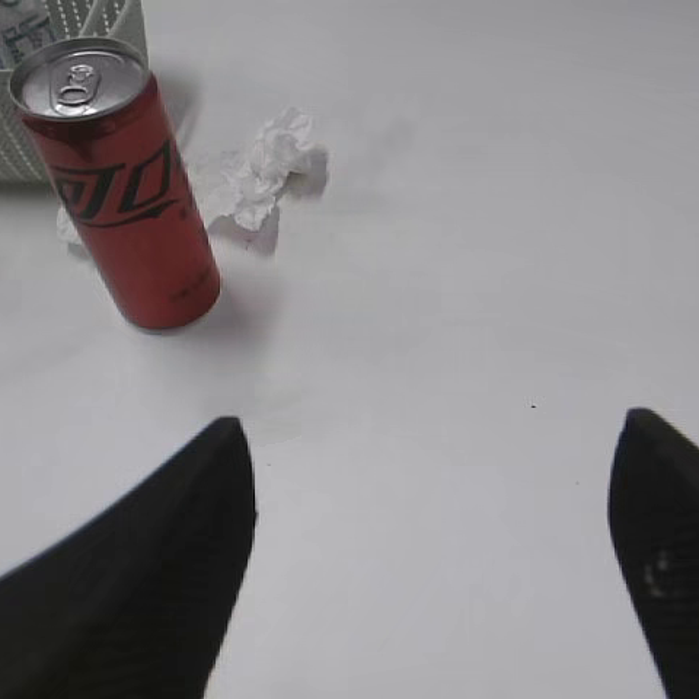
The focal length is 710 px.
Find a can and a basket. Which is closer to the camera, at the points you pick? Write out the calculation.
Can: at (86, 93), depth ≈ 28.0 cm
Basket: at (6, 156), depth ≈ 41.3 cm
Compare the depths: 28.0 < 41.3
Closer to the camera: can
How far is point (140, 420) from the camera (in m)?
0.351
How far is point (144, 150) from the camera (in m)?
0.297
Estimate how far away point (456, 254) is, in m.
0.427
